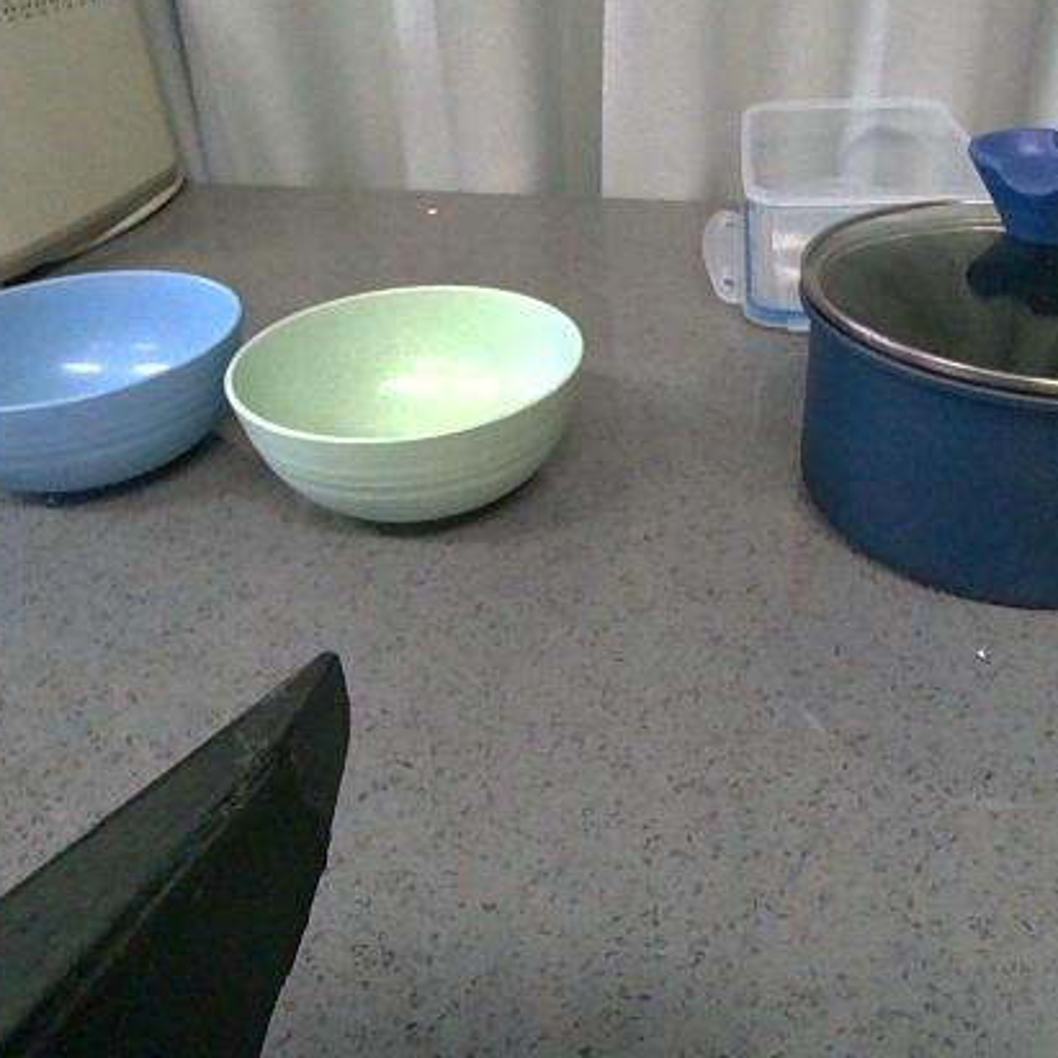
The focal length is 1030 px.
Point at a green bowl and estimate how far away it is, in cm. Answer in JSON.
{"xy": [410, 402], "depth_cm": 44.3}
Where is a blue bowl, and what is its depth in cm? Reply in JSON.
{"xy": [50, 377], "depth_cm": 44.9}
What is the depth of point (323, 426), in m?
0.414
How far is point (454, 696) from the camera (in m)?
0.312
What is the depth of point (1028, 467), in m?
0.312
